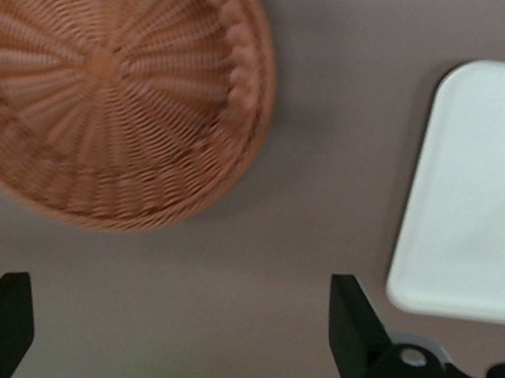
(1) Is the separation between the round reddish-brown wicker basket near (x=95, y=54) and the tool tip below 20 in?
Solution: yes
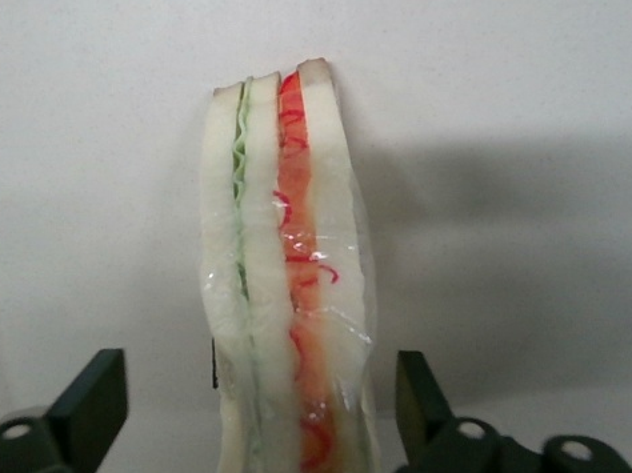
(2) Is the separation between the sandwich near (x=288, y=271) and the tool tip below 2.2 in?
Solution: yes
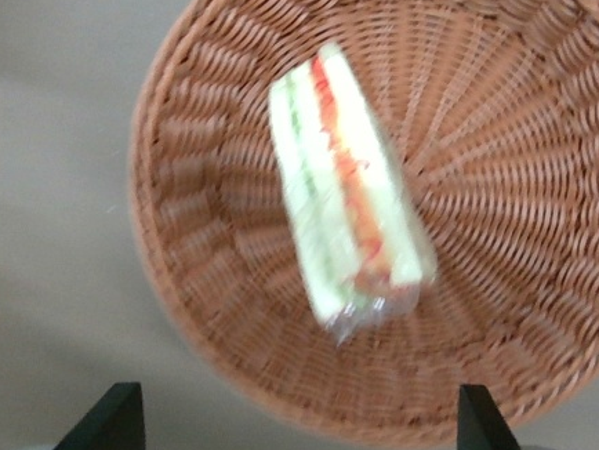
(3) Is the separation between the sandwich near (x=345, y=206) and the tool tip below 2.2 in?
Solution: no
